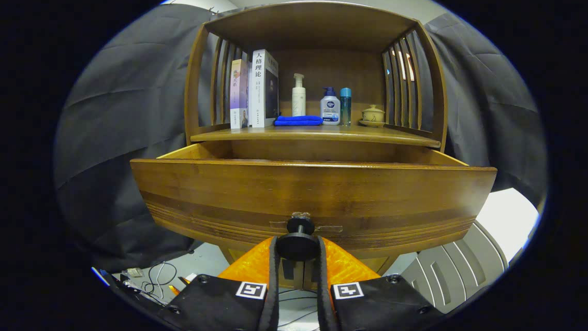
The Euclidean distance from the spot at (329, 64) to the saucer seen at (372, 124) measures 32.5 cm.
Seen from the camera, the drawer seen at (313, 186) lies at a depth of 15.3 cm.
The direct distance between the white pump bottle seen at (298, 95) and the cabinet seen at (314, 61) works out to 22.6 cm.
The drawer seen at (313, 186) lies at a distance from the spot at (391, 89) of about 58.6 cm.
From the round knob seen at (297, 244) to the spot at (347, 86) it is 63.5 cm.
